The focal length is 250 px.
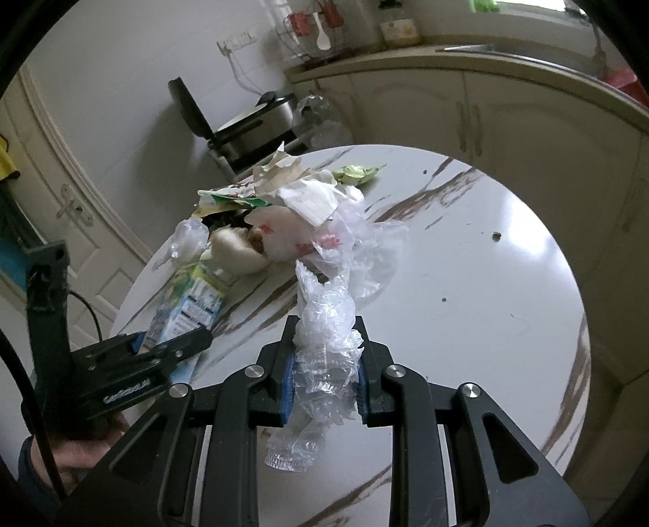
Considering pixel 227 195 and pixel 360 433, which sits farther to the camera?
pixel 227 195

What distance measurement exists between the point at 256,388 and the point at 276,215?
0.151m

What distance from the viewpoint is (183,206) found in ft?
3.318

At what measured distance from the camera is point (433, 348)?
0.134m

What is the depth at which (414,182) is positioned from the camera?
0.242 meters

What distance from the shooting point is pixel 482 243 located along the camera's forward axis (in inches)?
6.49

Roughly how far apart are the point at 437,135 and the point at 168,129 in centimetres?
101.3

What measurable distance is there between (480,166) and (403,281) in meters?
0.552

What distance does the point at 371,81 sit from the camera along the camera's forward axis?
0.606 m

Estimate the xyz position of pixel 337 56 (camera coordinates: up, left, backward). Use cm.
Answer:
(91.4, -7.3, -83.9)

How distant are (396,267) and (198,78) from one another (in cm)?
112.3

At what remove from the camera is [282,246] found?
0.211 meters

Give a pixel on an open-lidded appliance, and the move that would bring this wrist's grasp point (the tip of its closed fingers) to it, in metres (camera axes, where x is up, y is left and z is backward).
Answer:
(252,129), offset (0.488, 0.238, -0.624)

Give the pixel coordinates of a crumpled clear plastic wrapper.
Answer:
(324,320)

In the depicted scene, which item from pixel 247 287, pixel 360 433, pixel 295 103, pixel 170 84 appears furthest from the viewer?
pixel 295 103

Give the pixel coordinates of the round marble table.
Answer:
[466, 264]

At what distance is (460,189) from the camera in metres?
0.209

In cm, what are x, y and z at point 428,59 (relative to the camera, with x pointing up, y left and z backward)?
(47.4, -25.4, -40.4)

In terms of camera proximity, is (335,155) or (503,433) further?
(335,155)

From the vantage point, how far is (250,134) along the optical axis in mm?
762
